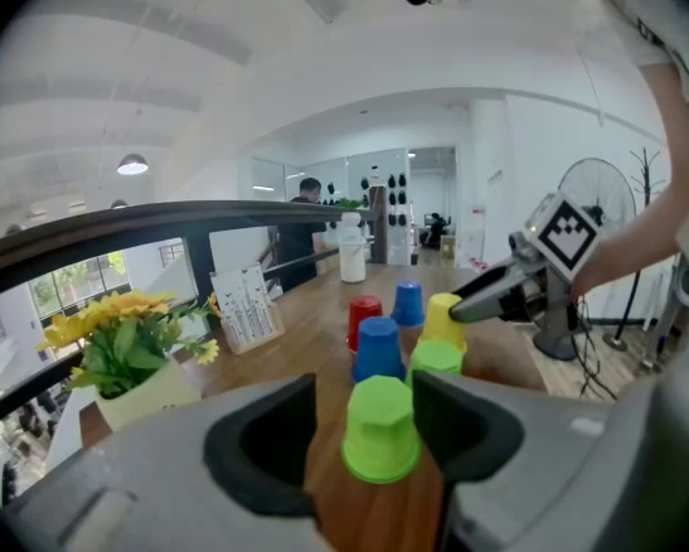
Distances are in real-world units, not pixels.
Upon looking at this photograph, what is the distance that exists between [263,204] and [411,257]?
333.7 centimetres

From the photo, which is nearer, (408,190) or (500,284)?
(500,284)

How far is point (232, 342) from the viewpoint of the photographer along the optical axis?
297mm

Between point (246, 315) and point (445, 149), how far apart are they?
3.970 meters

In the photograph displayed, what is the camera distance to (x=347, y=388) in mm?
220

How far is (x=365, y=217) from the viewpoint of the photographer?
1.444 metres

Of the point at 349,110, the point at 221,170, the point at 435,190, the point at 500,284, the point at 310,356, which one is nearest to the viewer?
the point at 500,284

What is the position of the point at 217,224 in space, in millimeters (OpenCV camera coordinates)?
(-324, -130, 431)

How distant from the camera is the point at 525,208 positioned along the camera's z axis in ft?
3.774

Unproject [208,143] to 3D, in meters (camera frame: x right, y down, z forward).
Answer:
(-2.364, -2.271, 2.524)

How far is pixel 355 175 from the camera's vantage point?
3.555 m

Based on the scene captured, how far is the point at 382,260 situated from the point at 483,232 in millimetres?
1620

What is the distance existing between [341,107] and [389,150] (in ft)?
6.105

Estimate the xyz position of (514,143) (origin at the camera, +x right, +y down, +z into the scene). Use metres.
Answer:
(1.413, -1.156, 1.049)

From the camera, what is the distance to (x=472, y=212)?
2.215 meters

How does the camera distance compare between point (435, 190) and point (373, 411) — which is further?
point (435, 190)

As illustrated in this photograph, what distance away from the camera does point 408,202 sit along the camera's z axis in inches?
128.76

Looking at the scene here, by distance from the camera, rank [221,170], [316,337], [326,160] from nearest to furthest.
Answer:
[316,337]
[221,170]
[326,160]

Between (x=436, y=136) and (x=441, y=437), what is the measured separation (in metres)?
3.844

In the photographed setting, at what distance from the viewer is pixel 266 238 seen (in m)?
2.394

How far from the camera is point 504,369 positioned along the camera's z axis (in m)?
0.198

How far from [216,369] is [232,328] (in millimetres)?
74

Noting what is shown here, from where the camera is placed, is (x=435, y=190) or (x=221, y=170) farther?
(x=435, y=190)
